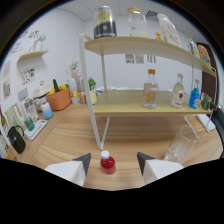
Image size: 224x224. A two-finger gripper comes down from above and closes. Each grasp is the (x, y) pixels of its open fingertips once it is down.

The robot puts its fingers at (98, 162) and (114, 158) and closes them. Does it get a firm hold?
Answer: Yes

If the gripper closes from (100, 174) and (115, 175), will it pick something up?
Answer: No

